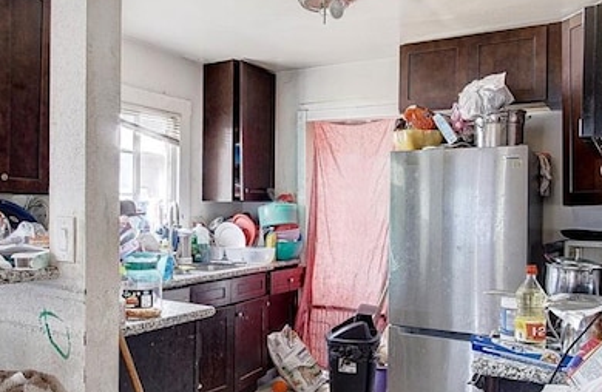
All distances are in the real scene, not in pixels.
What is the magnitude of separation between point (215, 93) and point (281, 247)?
1312mm

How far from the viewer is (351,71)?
4.42 m

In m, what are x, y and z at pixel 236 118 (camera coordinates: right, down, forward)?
(-0.49, -0.59, 4.34)

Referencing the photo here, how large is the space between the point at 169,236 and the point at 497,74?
2.26 meters

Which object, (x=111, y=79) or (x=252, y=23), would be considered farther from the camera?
(x=252, y=23)

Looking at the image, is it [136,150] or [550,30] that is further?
[136,150]

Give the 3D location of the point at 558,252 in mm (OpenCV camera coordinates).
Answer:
(1502, 334, 3309)

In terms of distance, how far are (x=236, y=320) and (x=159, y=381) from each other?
1704 millimetres

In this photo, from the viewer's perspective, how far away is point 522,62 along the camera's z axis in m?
3.42

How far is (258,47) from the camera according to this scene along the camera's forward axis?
157 inches

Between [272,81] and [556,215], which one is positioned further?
[272,81]

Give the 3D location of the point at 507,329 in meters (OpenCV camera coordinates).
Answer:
(0.78, 0.51, 2.12)

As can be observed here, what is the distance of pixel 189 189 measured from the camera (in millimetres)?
4326

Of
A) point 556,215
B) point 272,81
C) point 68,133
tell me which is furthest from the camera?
point 272,81

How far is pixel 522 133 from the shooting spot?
10.4ft

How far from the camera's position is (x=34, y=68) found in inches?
109

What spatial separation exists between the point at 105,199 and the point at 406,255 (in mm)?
2009

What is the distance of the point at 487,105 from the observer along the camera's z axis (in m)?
3.13

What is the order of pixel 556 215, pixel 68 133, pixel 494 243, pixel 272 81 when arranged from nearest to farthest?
1. pixel 68 133
2. pixel 494 243
3. pixel 556 215
4. pixel 272 81

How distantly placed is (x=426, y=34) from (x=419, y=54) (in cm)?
15

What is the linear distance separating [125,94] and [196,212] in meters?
1.09

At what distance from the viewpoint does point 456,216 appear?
10.3 ft

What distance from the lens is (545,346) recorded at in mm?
1944
